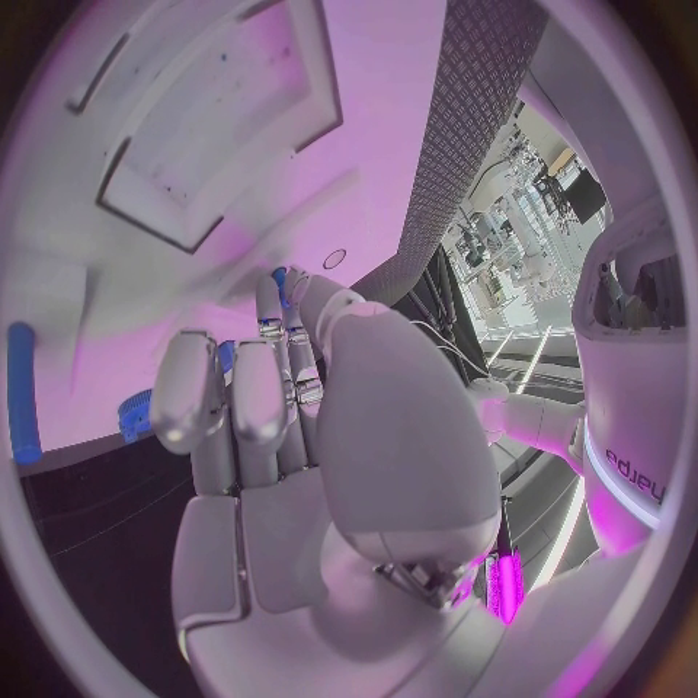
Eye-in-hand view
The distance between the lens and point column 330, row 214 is 11.4 centimeters.
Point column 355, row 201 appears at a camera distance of 11.8 centimeters.
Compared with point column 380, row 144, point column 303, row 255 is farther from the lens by 4.7 centimeters.
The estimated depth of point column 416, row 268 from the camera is 39.1 centimeters.
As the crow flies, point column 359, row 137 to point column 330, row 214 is 4.4 centimeters.
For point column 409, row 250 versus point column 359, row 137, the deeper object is point column 409, row 250.
